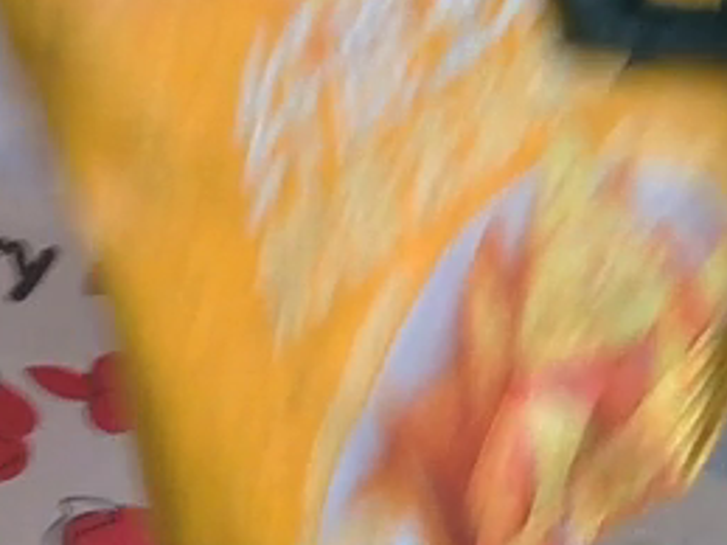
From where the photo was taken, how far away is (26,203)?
260mm

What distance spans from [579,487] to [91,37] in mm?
101

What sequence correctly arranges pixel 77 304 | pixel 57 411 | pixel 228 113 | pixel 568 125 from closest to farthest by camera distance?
pixel 228 113 → pixel 568 125 → pixel 77 304 → pixel 57 411

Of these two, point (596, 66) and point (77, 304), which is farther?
point (77, 304)

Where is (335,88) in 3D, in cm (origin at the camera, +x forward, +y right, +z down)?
(11.9, -0.3, -1.9)

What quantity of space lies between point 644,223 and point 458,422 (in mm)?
48

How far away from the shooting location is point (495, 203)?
0.14 m

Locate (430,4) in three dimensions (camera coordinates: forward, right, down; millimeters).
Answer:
(132, 7, -31)

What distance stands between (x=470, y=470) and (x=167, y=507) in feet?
0.15

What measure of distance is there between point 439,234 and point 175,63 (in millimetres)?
46

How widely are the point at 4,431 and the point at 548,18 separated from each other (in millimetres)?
210

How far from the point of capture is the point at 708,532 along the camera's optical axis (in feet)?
2.21

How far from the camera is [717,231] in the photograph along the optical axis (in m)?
0.18

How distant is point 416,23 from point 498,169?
0.081 ft

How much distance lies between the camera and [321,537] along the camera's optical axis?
0.12 metres

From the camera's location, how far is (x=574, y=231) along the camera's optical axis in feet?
0.52

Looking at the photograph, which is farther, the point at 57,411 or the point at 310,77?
the point at 57,411

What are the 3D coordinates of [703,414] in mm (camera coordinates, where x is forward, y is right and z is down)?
(180, 52, 22)

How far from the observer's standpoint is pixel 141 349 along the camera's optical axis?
0.10m

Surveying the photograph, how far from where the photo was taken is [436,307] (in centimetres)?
13.6

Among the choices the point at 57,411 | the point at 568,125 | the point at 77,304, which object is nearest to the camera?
the point at 568,125

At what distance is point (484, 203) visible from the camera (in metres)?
0.14
